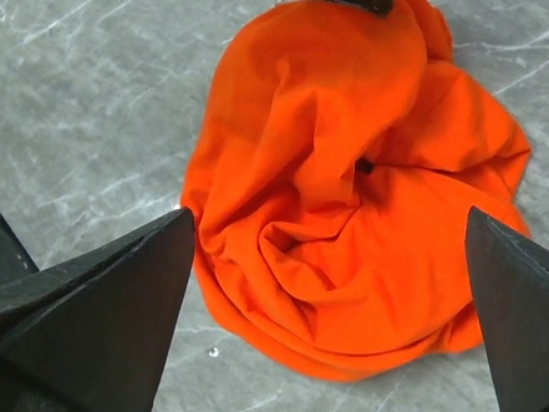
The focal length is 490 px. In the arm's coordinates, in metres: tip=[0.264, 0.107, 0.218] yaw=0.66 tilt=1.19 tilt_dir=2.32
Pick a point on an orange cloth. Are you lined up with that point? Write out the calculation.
Orange cloth: at (330, 263)
Going straight down, the gripper lands at: (398, 269)
Gap right in the image ≈ -0.046 m
Gap up in the image ≈ 0.006 m
Image right, in the arm's axes = (cos(yaw), sin(yaw)) = (cos(0.66), sin(0.66)) = (0.790, 0.613)
Image up, in the arm's axes = (-sin(yaw), cos(yaw)) = (-0.613, 0.790)
Move = gap right × image right + gap up × image up = -0.046 × (0.790, 0.613) + 0.006 × (-0.613, 0.790) = (-0.040, -0.023) m
Goal = tip + move = (0.264, 0.107) + (-0.040, -0.023) = (0.224, 0.084) m
Length of the move = √((-0.040)² + (-0.023)²) = 0.046 m
Lined up (within 0.02 m)? 0.046 ≥ 0.02, so no
